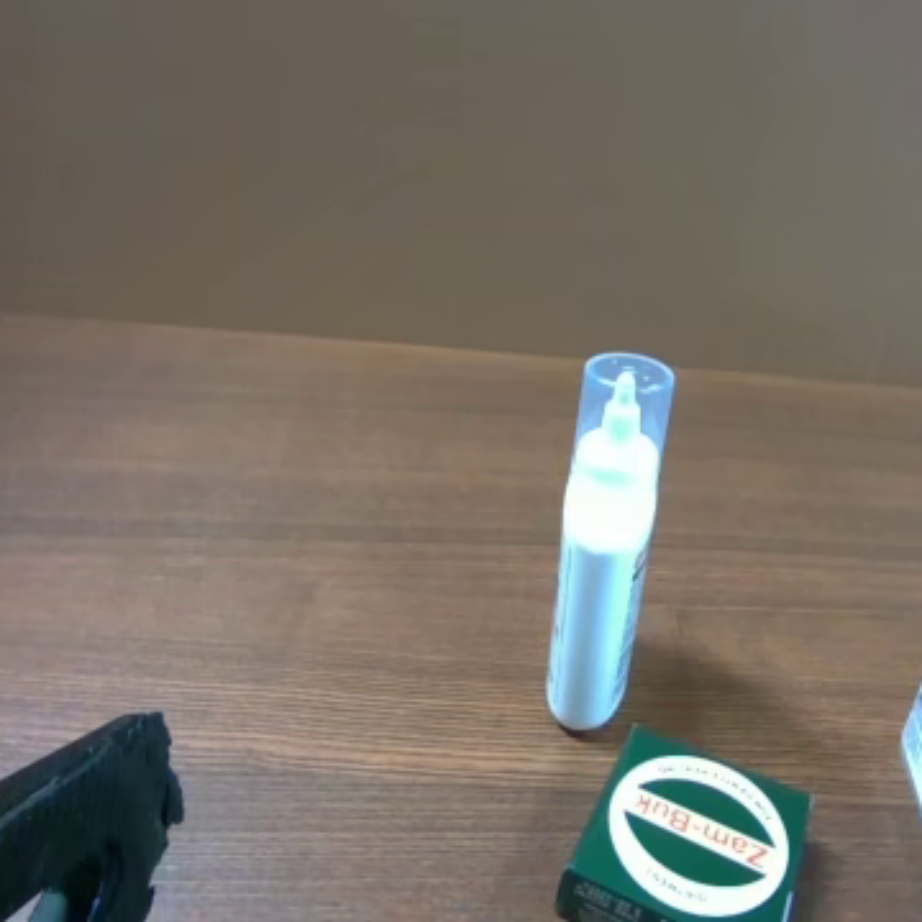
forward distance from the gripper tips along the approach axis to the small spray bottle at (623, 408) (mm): 180
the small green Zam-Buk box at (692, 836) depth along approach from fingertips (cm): 11
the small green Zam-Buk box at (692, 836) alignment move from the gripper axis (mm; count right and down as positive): [36, 144]
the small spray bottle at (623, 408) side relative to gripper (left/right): right
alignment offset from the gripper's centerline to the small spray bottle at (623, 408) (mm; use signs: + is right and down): [15, 31]
